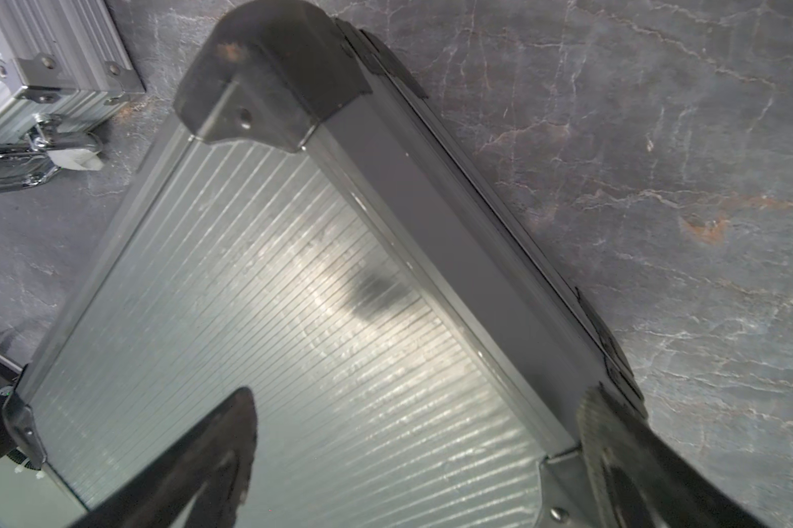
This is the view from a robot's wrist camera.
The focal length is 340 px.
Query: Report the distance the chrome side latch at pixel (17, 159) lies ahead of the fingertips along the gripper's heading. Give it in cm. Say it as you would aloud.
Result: seventeen centimetres
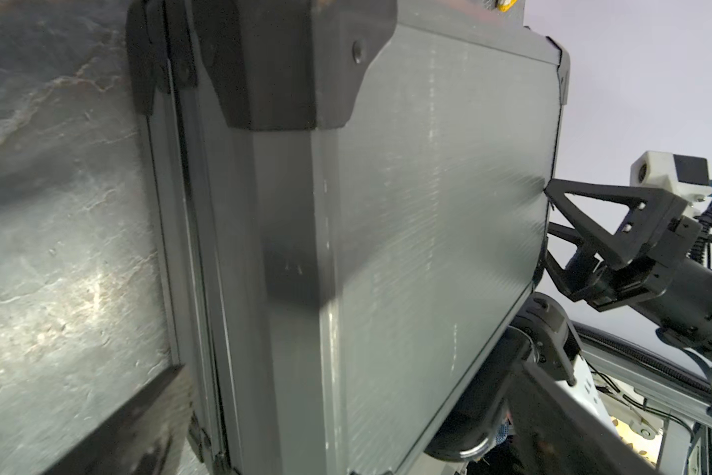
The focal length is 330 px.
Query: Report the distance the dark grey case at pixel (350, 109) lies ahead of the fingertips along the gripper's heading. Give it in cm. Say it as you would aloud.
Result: two centimetres
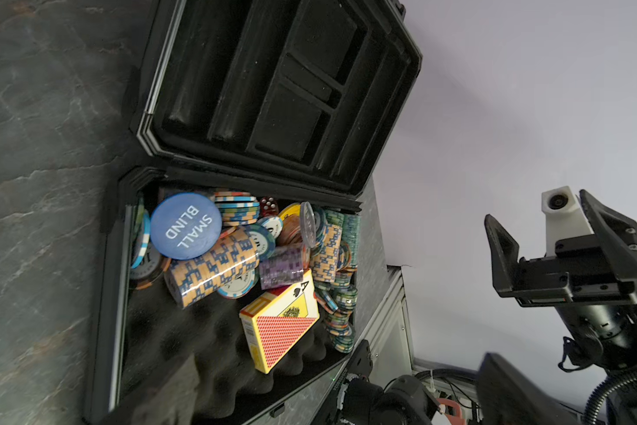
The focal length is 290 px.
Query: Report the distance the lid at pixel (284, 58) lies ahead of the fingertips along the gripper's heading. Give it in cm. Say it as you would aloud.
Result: twenty-five centimetres
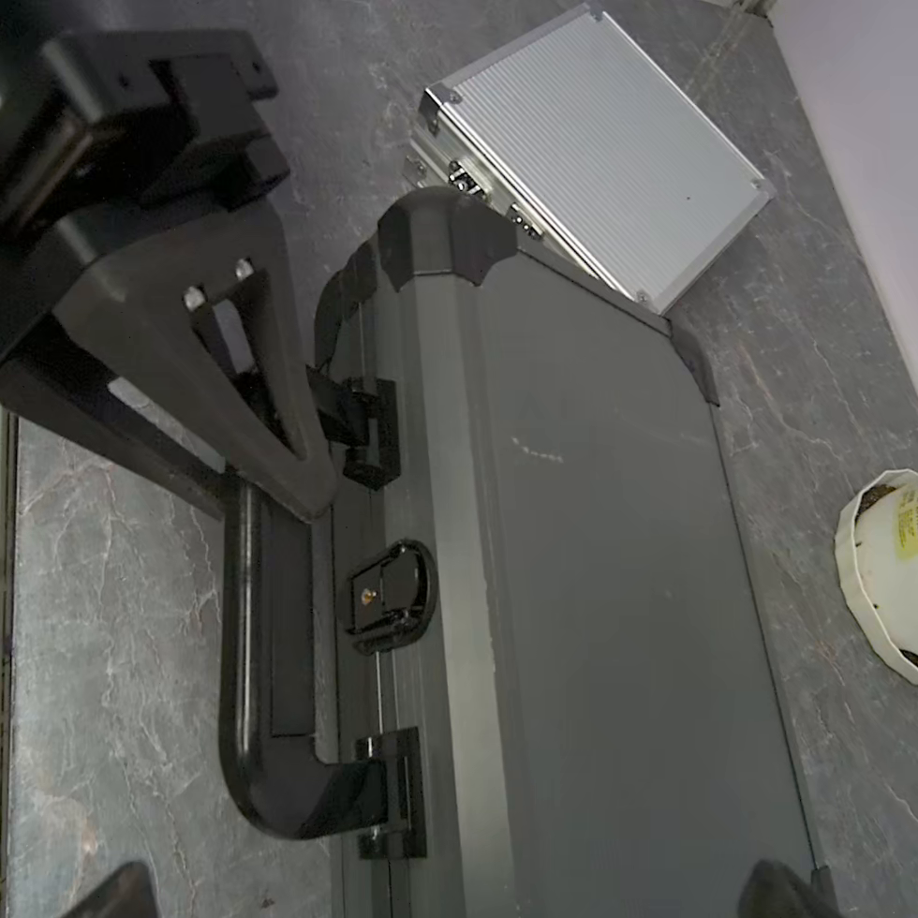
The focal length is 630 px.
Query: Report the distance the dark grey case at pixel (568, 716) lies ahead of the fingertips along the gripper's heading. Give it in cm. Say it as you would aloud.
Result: ten centimetres
